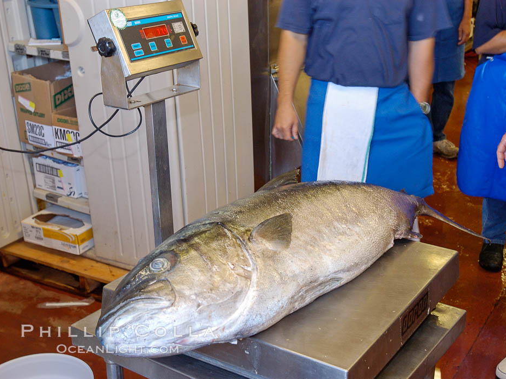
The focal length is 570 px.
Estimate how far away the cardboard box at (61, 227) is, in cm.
317.6
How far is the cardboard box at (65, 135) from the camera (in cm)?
301.2
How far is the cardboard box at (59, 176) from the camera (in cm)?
322.5
